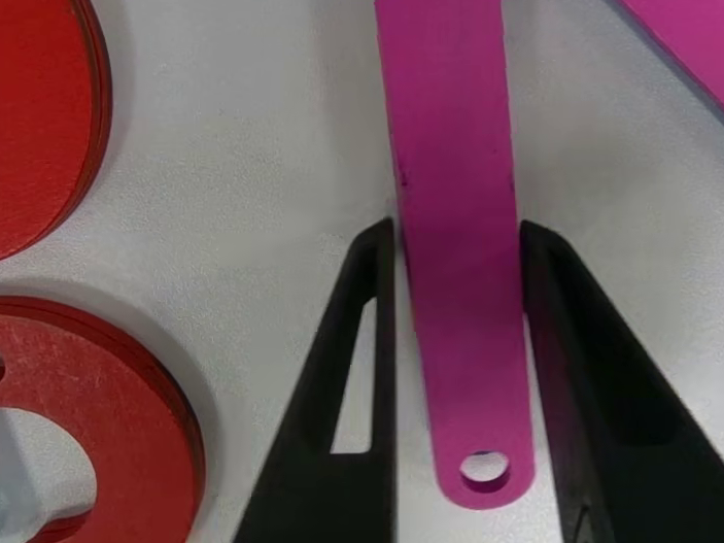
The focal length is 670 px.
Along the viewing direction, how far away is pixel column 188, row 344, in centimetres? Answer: Around 13.6 centimetres.
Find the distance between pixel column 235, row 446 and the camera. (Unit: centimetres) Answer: Around 14.3 centimetres.
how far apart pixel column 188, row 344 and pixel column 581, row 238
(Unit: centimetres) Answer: Around 8.0 centimetres.
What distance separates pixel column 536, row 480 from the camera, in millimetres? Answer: Around 141 millimetres.
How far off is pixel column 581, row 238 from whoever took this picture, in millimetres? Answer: Around 125 millimetres.
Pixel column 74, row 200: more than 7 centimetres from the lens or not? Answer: Yes.
